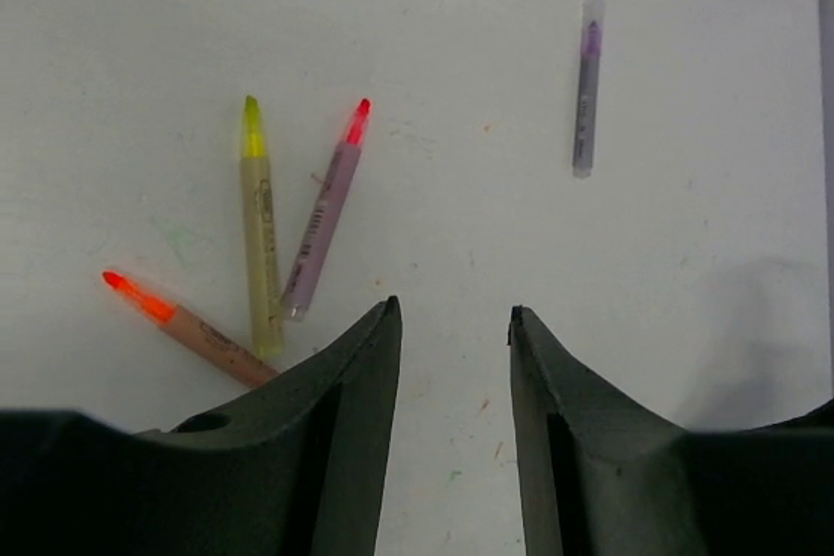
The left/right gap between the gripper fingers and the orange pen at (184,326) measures 105 mm left.
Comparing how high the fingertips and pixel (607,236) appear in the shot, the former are lower.
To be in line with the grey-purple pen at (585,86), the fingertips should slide 72 mm right.
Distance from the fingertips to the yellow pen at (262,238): 123 mm.
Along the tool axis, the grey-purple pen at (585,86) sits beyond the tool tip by 245 mm.
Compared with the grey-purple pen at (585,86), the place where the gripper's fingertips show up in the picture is lower.
